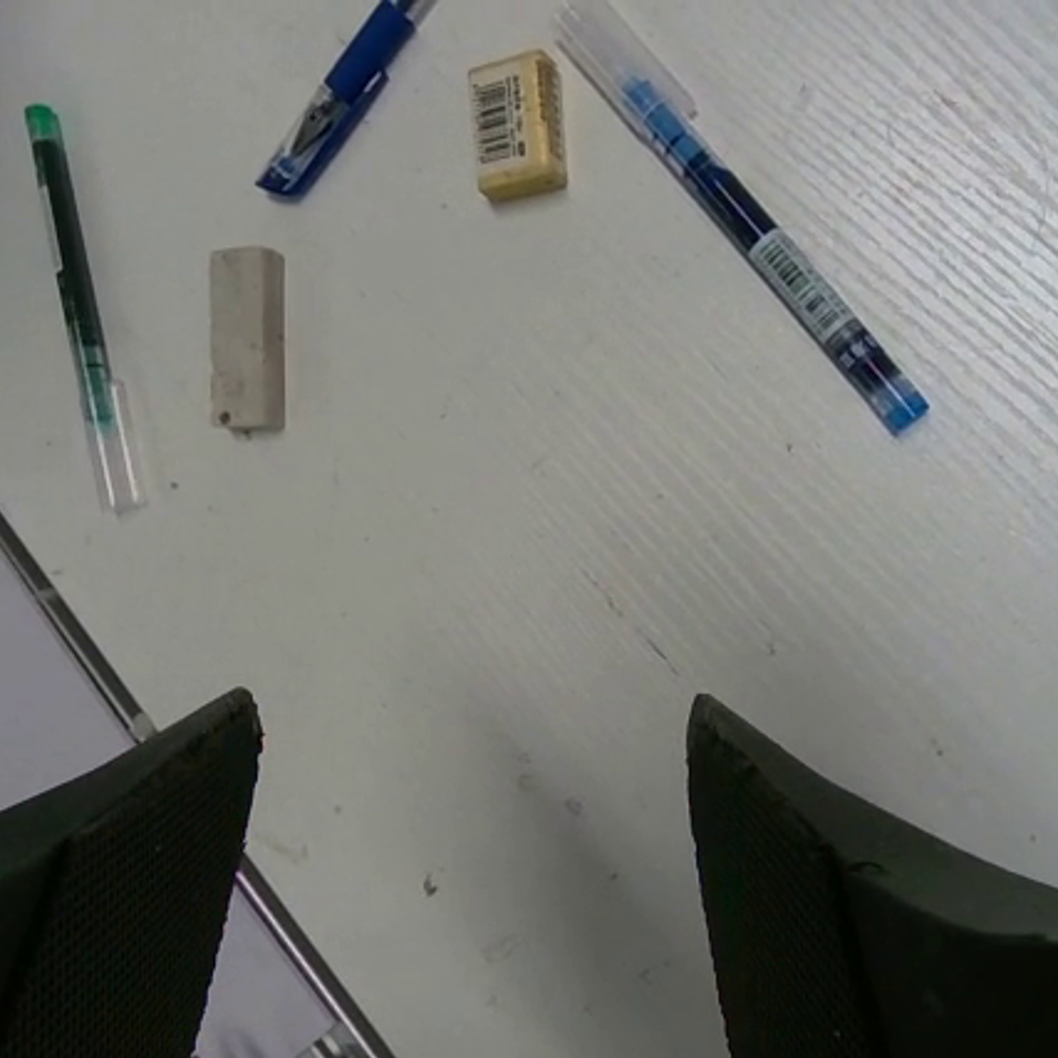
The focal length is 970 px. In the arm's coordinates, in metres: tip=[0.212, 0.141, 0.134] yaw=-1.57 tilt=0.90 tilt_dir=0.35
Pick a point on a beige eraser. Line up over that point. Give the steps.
Beige eraser: at (519, 122)
Spot straight below the gripper: (670, 646)
Offset right in the image ≈ -0.038 m
Offset up in the image ≈ 0.138 m
Image right, in the arm's axes = (cos(yaw), sin(yaw)) = (cos(-1.57), sin(-1.57)) = (0.001, -1.000)
Image up, in the arm's axes = (-sin(yaw), cos(yaw)) = (1.000, 0.001)
Move = offset right × image right + offset up × image up = -0.038 × (0.001, -1.000) + 0.138 × (1.000, 0.001) = (0.138, 0.038) m
Target = tip + move = (0.212, 0.141) + (0.138, 0.038) = (0.350, 0.179) m
Length of the move = √(0.138² + 0.038²) = 0.143 m
Already lined up (within 0.02 m)? 0.143 ≥ 0.02, so no
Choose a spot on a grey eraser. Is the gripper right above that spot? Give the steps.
Grey eraser: at (244, 273)
Spot straight below the gripper: (670, 646)
Offset right in the image ≈ -0.130 m
Offset up in the image ≈ 0.109 m
Image right, in the arm's axes = (cos(yaw), sin(yaw)) = (cos(-1.57), sin(-1.57)) = (0.001, -1.000)
Image up, in the arm's axes = (-sin(yaw), cos(yaw)) = (1.000, 0.001)
Move = offset right × image right + offset up × image up = -0.130 × (0.001, -1.000) + 0.109 × (1.000, 0.001) = (0.109, 0.130) m
Target = tip + move = (0.212, 0.141) + (0.109, 0.130) = (0.321, 0.271) m
Length of the move = √(0.109² + 0.130²) = 0.170 m
Lined up (within 0.02 m)? 0.170 ≥ 0.02, so no
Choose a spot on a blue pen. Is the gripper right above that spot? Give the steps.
Blue pen: at (605, 50)
Spot straight below the gripper: (670, 646)
Offset right in the image ≈ -0.018 m
Offset up in the image ≈ 0.158 m
Image right, in the arm's axes = (cos(yaw), sin(yaw)) = (cos(-1.57), sin(-1.57)) = (0.001, -1.000)
Image up, in the arm's axes = (-sin(yaw), cos(yaw)) = (1.000, 0.001)
Move = offset right × image right + offset up × image up = -0.018 × (0.001, -1.000) + 0.158 × (1.000, 0.001) = (0.158, 0.018) m
Target = tip + move = (0.212, 0.141) + (0.158, 0.018) = (0.370, 0.159) m
Length of the move = √(0.158² + 0.018²) = 0.159 m
Lined up (within 0.02 m)? 0.159 ≥ 0.02, so no
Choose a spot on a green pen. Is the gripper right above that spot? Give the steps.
Green pen: at (105, 410)
Spot straight below the gripper: (670, 646)
Offset right in the image ≈ -0.197 m
Offset up in the image ≈ 0.073 m
Image right, in the arm's axes = (cos(yaw), sin(yaw)) = (cos(-1.57), sin(-1.57)) = (0.001, -1.000)
Image up, in the arm's axes = (-sin(yaw), cos(yaw)) = (1.000, 0.001)
Move = offset right × image right + offset up × image up = -0.197 × (0.001, -1.000) + 0.073 × (1.000, 0.001) = (0.073, 0.197) m
Target = tip + move = (0.212, 0.141) + (0.073, 0.197) = (0.285, 0.338) m
Length of the move = √(0.073² + 0.197²) = 0.210 m
Lined up (within 0.02 m)? 0.210 ≥ 0.02, so no
